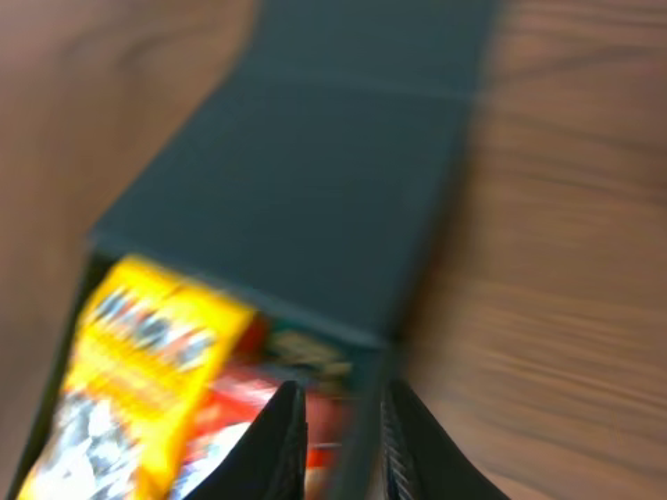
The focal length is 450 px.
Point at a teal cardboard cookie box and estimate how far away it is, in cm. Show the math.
Location: (284, 203)
Endpoints: (110, 208), (411, 296)
Apparent size = √((411 - 110)² + (296 - 208)²) = 314 px
Real size ≈ 20.5 cm
Distance from the camera = focal length × real size / apparent size = 450 × 20.5 / 314 = 29.4 cm
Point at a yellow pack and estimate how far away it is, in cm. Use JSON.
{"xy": [161, 327], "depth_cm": 25.5}
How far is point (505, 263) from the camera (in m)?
0.276
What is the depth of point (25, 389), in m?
0.392
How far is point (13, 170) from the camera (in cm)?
44.4
